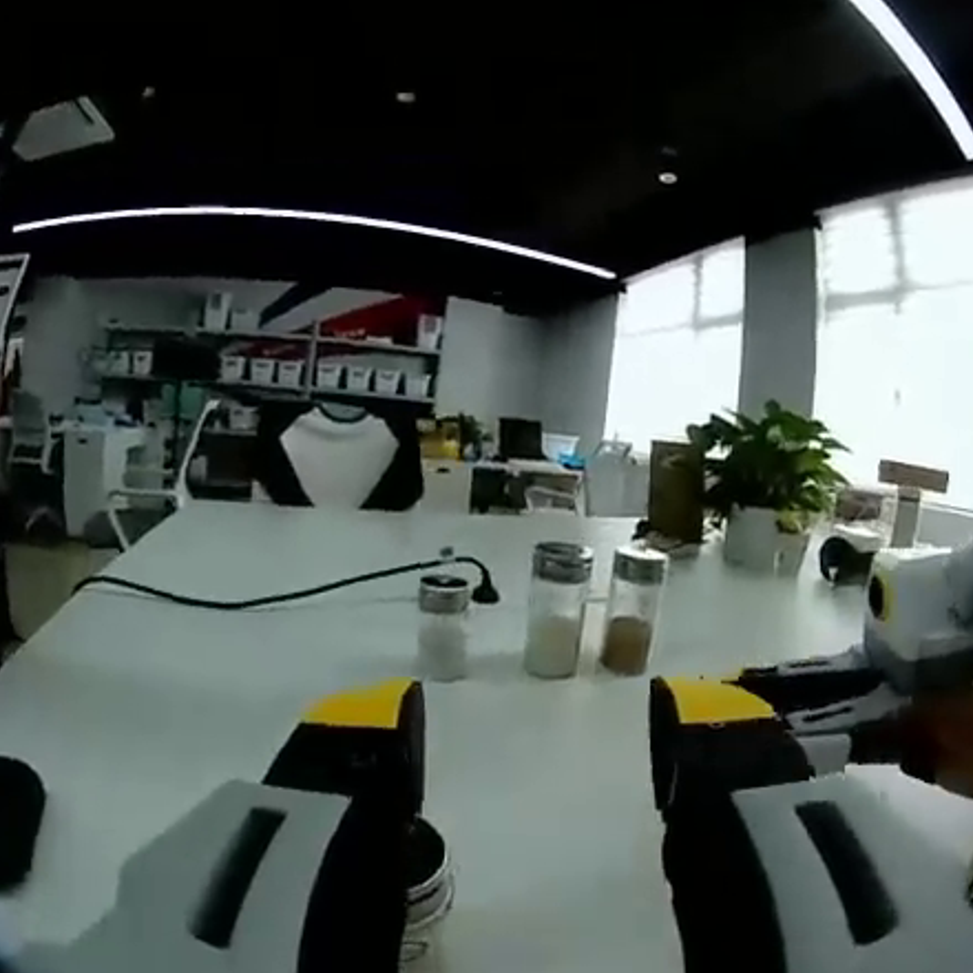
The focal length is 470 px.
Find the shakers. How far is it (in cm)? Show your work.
Location: (556, 611)
Endpoints: (530, 607), (582, 613)
Size in pixels = √((582 − 530)² + (613 − 607)²) = 52 px
True size ≈ 4.8 cm
Distance = focal length × true size / size in pixels = 470 × 4.8 / 52 = 43.4 cm
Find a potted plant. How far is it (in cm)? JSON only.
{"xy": [768, 474], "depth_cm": 90.1}
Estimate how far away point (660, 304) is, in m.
3.857
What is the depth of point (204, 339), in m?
3.930
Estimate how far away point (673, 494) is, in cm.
113.4
